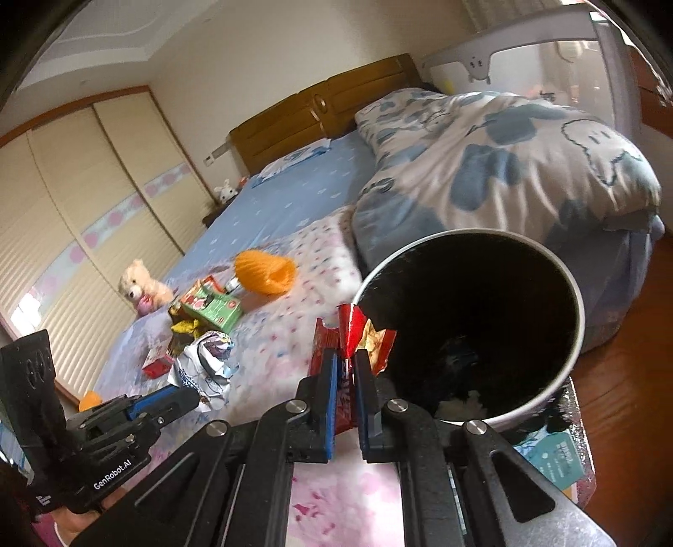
What distance is the spot at pixel (412, 94) from the camera at (meters)? A rough figure will do. Digits only.
1.4
camera distance: the spot at pixel (187, 375) less than the spot at pixel (246, 173)? (yes/no)
yes
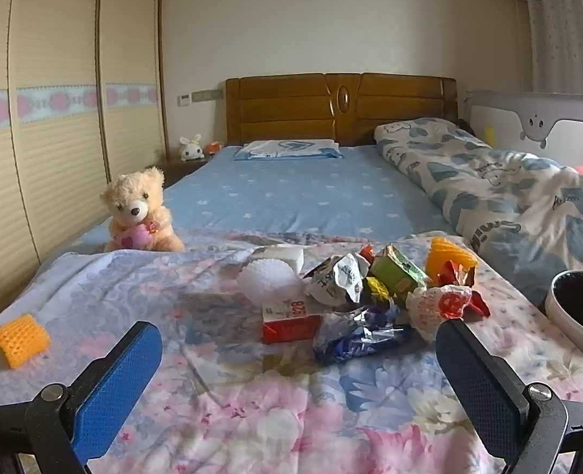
What distance is the spot at pixel (358, 411) from the camera at (meters)? A rough figure will do. Digits only.
0.3
camera distance: the spot at pixel (493, 96) less than the spot at pixel (425, 126)? (yes/no)
yes
